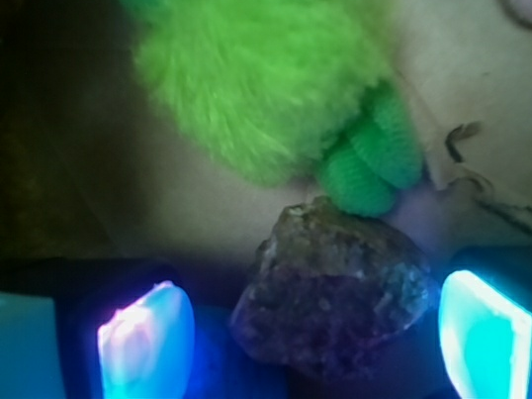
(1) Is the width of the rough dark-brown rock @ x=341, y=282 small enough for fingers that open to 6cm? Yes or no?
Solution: Yes
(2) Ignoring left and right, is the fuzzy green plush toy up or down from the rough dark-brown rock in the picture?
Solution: up
